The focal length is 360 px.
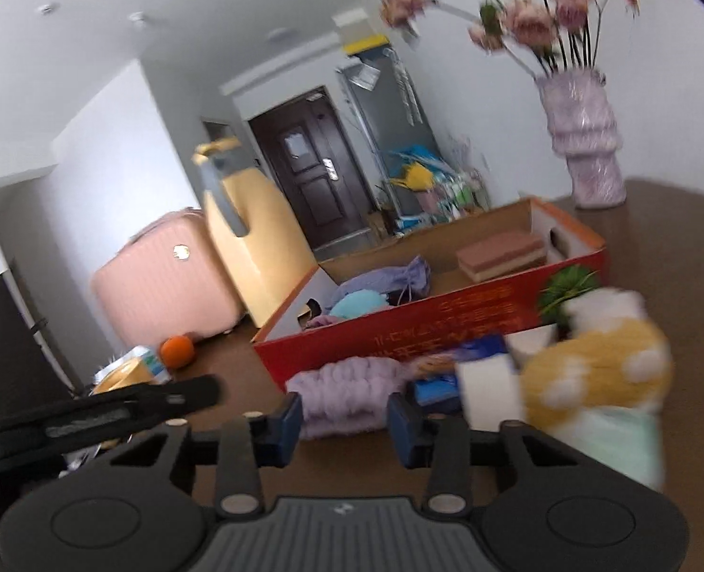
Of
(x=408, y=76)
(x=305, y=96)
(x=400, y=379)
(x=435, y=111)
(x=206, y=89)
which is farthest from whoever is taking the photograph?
(x=305, y=96)

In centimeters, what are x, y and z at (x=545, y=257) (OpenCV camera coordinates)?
(23.4, -3.8, 38.3)

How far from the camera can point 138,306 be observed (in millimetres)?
598

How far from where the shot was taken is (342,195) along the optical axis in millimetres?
4755

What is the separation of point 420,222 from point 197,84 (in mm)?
2939

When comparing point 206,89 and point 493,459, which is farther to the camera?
point 206,89

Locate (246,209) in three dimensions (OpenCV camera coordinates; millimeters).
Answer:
(-155, -115, 500)

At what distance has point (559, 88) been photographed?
16.99 inches

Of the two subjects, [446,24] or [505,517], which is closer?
[505,517]

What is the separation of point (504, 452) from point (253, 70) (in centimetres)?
498.9

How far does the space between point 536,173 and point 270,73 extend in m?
4.10

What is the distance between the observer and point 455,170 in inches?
100.05

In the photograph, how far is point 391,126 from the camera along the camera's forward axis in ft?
9.38

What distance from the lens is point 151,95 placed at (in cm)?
232.7

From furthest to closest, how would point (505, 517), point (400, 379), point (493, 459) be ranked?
point (400, 379) > point (493, 459) > point (505, 517)

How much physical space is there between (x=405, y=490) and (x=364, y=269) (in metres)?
0.35

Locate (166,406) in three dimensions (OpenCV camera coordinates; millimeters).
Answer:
(-85, 53, 138)

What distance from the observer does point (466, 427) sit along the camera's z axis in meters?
0.09

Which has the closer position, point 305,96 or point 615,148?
point 615,148

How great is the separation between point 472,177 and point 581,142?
1617 millimetres

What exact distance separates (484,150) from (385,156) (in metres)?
1.34

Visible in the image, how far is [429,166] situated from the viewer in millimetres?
2476

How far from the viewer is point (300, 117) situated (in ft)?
14.55
